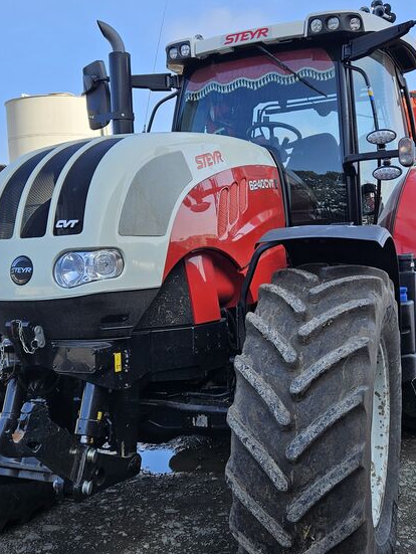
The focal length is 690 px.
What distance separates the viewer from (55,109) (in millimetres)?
16909

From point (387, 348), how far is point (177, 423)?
93 cm

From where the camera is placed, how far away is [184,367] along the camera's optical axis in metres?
2.89

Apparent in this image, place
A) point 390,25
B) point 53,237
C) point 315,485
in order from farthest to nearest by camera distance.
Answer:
point 390,25, point 53,237, point 315,485

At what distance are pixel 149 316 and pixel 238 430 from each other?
2.24 ft

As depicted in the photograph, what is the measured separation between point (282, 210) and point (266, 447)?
5.00ft

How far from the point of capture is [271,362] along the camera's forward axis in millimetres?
2347

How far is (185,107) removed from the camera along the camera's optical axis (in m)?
4.06

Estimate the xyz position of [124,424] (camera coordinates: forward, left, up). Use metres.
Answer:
(2.82, 0.34, -0.60)

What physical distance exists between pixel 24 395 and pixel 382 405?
149cm

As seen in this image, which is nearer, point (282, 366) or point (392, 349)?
point (282, 366)

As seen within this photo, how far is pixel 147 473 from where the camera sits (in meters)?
4.14

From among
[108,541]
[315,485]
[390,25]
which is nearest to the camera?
[315,485]

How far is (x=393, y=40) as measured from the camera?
3.58 meters

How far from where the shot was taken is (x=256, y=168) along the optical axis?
10.7ft

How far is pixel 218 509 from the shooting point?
3.47m

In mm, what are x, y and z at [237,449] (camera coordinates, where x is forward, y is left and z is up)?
(2276, -98, -568)

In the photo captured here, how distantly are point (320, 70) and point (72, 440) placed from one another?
2279mm

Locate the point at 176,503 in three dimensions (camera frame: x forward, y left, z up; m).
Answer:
(3.60, 0.16, -1.17)

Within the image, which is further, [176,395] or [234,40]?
[234,40]

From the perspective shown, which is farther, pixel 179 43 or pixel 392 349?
pixel 179 43

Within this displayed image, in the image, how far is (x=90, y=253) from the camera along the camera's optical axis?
8.36 ft

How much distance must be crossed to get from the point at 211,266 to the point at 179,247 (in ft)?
0.83
